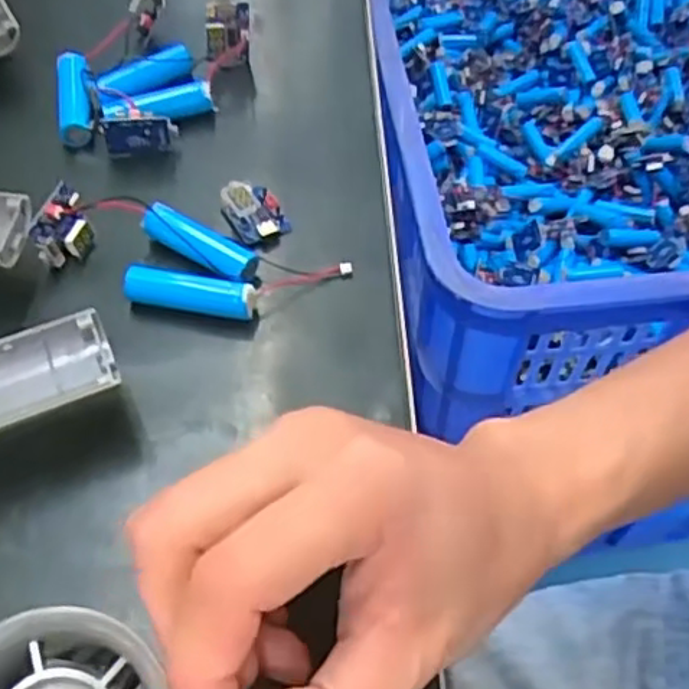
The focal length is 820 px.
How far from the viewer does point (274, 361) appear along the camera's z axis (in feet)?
1.018

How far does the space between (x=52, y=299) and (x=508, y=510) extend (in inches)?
8.03

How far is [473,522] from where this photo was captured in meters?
0.210

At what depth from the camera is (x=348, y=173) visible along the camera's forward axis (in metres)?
0.410

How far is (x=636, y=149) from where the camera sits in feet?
2.381

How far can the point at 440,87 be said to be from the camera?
82.7 centimetres

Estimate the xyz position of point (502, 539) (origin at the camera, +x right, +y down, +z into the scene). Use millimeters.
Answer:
(42, 52, 218)

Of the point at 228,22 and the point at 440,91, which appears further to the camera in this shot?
the point at 440,91

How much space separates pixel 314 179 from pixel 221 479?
241 millimetres

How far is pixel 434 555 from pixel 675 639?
0.246 metres

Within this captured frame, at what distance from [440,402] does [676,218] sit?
28.7 centimetres

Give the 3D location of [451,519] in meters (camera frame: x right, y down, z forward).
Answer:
(0.027, 0.044, 0.205)

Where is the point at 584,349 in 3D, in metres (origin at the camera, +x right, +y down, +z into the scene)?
(0.150, 0.003, 0.518)

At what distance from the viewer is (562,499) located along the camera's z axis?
0.800ft

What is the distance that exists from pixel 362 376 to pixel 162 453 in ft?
0.259

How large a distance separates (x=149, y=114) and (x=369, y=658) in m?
0.257

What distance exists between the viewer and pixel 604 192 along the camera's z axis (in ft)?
2.347

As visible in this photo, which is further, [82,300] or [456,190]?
[456,190]

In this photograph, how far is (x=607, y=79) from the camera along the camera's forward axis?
78.4 cm

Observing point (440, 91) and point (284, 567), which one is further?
point (440, 91)

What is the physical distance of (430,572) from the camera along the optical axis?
0.660 ft

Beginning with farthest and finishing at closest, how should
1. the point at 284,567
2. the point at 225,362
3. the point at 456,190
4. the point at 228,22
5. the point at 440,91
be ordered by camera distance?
the point at 440,91, the point at 456,190, the point at 228,22, the point at 225,362, the point at 284,567

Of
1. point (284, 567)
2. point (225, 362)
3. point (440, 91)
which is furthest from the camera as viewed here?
point (440, 91)
